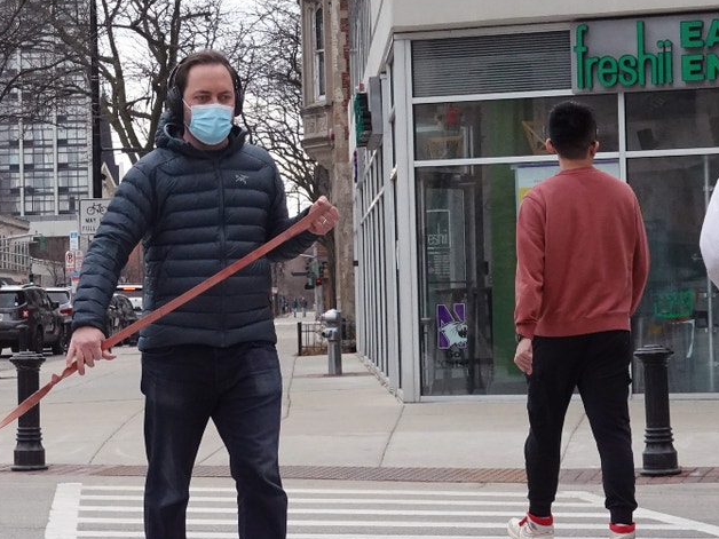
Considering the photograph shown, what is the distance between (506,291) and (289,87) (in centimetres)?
3968

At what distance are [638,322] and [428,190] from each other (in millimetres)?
2632

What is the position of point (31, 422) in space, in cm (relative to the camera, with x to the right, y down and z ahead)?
(-254, 119, 1208)

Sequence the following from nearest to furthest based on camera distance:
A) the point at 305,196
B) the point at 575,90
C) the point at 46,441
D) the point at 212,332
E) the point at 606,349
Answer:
the point at 212,332
the point at 606,349
the point at 46,441
the point at 575,90
the point at 305,196

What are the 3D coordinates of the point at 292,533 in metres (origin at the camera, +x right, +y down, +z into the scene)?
(-0.35, 1.40, 8.29)

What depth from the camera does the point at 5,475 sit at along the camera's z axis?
38.6ft

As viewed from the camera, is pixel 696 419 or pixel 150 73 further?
pixel 150 73

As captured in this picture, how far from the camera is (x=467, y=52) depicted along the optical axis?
17.0 metres

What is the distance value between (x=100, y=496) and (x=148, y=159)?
16.6ft

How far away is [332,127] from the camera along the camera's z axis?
3666 centimetres

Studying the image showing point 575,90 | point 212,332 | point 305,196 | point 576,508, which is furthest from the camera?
point 305,196

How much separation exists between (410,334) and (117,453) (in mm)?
4653

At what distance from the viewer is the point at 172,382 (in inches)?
214

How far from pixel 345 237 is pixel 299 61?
54.7 ft

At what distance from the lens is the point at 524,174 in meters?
17.0

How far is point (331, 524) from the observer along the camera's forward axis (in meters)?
8.66

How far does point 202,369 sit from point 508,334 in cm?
1168

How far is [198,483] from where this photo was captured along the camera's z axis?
1130cm

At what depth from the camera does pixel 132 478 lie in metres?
11.5

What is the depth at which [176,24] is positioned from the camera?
3411 centimetres

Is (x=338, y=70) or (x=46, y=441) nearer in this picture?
(x=46, y=441)

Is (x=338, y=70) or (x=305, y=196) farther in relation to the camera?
(x=305, y=196)

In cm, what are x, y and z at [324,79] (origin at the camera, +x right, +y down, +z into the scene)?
(-84, -452, 3764)
